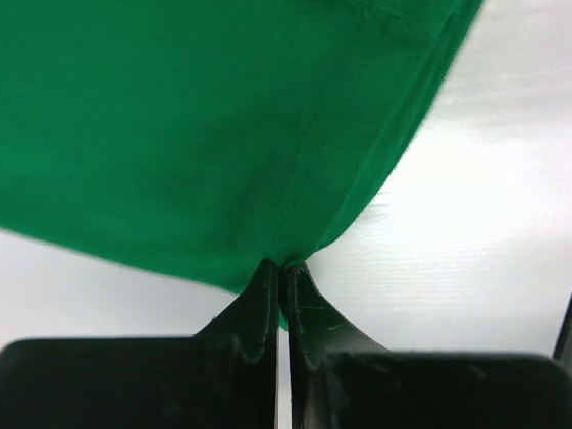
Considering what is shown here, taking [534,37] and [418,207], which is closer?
[534,37]

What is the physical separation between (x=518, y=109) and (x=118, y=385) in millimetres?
146

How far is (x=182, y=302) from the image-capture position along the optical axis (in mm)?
184

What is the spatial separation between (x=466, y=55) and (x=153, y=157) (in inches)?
4.48

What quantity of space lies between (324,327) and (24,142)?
0.449ft

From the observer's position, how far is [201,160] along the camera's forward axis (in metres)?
0.149

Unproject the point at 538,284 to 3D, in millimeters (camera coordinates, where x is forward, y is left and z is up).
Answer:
(167, -107, -30)

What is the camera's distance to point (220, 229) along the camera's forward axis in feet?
0.531

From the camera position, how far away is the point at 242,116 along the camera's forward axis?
0.139m

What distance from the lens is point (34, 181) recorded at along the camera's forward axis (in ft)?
0.523

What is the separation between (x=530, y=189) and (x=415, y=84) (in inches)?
2.42

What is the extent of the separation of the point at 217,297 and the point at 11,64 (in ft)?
0.389

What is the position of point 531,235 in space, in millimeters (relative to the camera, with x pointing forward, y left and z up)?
(156, -97, -8)

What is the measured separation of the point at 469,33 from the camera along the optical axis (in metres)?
0.124

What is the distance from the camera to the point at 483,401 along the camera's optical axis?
0.031m

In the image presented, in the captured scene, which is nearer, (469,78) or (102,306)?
(469,78)

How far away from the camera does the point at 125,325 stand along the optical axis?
0.635 feet

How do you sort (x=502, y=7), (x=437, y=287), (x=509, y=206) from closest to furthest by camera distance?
(x=502, y=7) → (x=509, y=206) → (x=437, y=287)

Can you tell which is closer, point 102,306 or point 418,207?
point 418,207

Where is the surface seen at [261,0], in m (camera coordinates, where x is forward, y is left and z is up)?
(0.120, 0.007, 0.064)

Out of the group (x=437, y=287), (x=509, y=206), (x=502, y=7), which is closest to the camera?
(x=502, y=7)

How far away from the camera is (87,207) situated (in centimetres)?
16.3

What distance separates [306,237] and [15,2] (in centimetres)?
12.6
